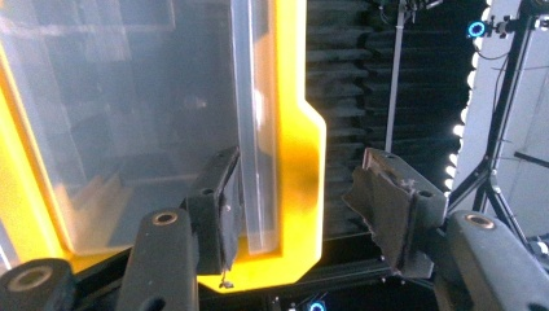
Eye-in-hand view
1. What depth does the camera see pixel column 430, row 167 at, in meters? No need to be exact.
Approx. 2.68 meters
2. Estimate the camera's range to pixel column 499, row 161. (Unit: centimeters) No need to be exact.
Approx. 138 centimeters
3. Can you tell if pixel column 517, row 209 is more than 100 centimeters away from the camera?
Yes
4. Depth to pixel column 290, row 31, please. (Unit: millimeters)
Approx. 85 millimeters
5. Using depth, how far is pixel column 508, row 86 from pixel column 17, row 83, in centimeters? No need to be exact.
Approx. 165 centimeters
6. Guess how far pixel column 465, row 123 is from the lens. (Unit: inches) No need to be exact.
Approx. 103 inches
